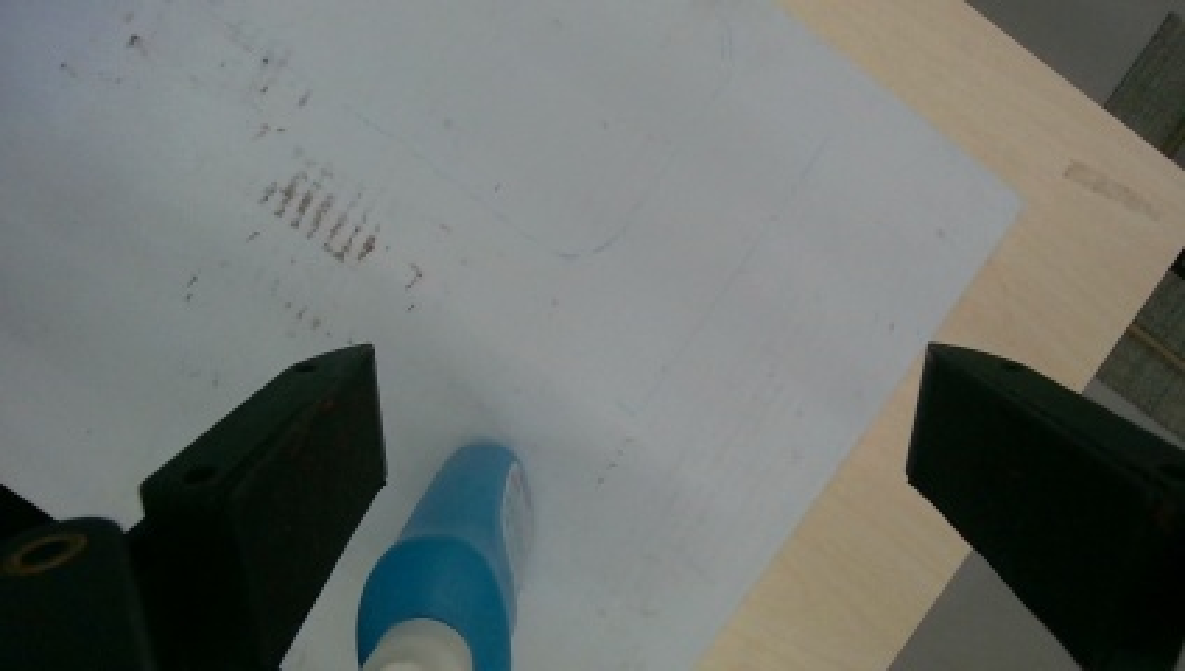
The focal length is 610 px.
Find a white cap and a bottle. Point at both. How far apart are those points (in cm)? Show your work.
White cap: pixel (417, 641), depth ~ 17.7 cm
Bottle: pixel (442, 582), depth ~ 19.7 cm
Difference across the image ~ 0.9 cm
Depth difference = 19.7 - 17.7 = 2.0 cm
Total distance = sqrt(difference across the image**2 + depth difference**2) = sqrt(0.9**2 + 2.0**2) = 2.2 cm
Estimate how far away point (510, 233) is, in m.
0.364
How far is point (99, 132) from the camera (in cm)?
35.2
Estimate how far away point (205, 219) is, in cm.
35.6
